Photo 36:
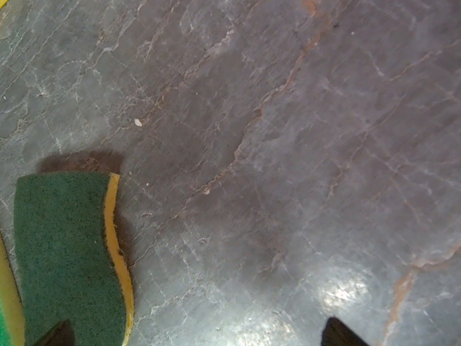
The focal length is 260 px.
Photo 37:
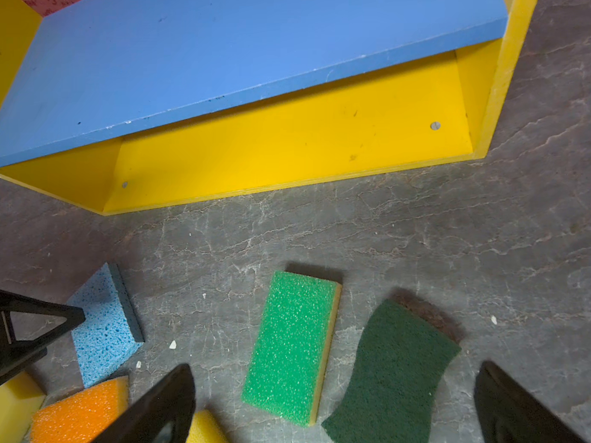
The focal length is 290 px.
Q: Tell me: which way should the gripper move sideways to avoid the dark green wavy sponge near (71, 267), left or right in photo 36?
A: right
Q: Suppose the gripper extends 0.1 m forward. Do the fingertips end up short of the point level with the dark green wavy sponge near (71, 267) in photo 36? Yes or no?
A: no
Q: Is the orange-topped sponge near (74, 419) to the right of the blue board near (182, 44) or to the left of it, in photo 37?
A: left
